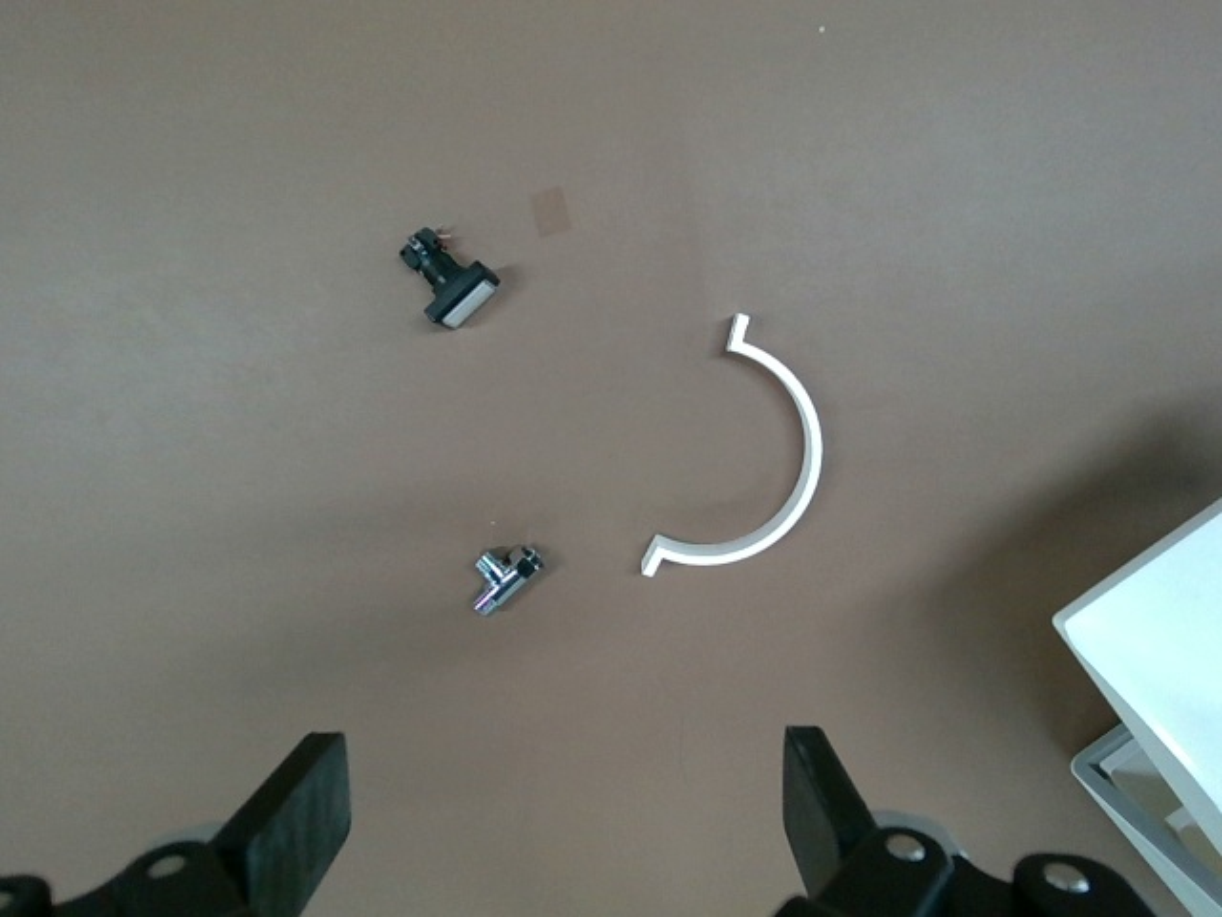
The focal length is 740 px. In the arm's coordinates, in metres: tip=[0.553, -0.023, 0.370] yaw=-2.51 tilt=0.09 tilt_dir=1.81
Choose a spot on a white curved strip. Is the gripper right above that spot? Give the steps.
White curved strip: pixel (663, 549)
Going straight down, the gripper lands at: (621, 464)
Offset right in the picture: about 0.030 m
Offset up in the picture: about -0.059 m
Picture right, in the arm's axes = (cos(yaw), sin(yaw)) = (cos(-2.51), sin(-2.51)) = (-0.807, -0.590)
Picture up, in the arm's axes = (-sin(yaw), cos(yaw)) = (0.590, -0.807)
Move = offset right * picture right + offset up * picture up = 0.030 * (-0.807, -0.590) + (-0.059) * (0.590, -0.807) = (-0.059, 0.030) m
Target = tip + move = (0.553, -0.023) + (-0.059, 0.030) = (0.494, 0.007) m
Distance to move = sqrt((-0.059)^2 + 0.030^2) = 0.066 m
Lined up (within 0.02 m)? 0.066 >= 0.02, so no
